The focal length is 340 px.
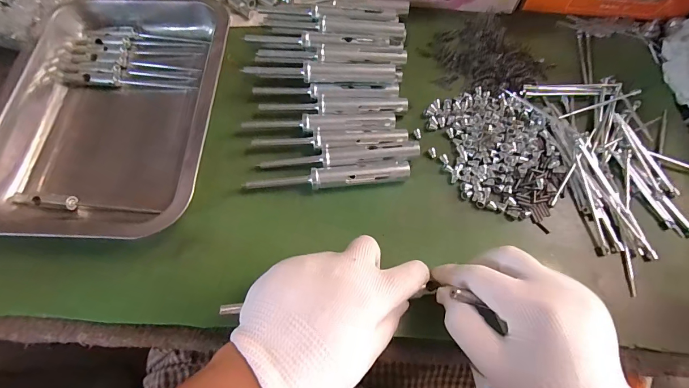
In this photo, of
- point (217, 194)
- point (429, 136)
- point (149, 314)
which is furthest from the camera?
point (429, 136)

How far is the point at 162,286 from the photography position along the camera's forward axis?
27.0cm

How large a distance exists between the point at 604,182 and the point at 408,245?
7.47 inches

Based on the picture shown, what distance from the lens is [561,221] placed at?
0.299 meters

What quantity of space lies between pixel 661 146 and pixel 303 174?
34.3cm

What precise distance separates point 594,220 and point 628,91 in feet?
0.493

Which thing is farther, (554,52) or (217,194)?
(554,52)

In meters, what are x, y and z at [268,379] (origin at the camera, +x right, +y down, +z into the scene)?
(-0.039, 0.095, 0.174)

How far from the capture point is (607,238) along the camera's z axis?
0.958 feet

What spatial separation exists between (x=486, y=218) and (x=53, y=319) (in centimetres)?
36.3

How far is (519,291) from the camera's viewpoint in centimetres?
20.5

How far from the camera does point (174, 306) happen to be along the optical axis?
0.267m

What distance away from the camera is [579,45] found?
376 millimetres

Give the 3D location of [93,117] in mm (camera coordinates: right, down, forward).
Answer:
(-239, -73, 323)

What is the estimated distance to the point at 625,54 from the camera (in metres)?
0.370

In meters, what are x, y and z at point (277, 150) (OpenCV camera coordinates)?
(-0.064, -0.041, 0.321)

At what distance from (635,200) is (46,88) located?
1.870 ft

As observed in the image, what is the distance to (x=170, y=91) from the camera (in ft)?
1.119

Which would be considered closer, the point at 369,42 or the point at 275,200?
the point at 275,200

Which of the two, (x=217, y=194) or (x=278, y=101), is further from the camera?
(x=278, y=101)

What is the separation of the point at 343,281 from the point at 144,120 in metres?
0.259

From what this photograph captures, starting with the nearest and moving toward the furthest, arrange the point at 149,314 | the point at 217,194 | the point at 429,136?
1. the point at 149,314
2. the point at 217,194
3. the point at 429,136

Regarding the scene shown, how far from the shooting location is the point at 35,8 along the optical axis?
35.3 cm
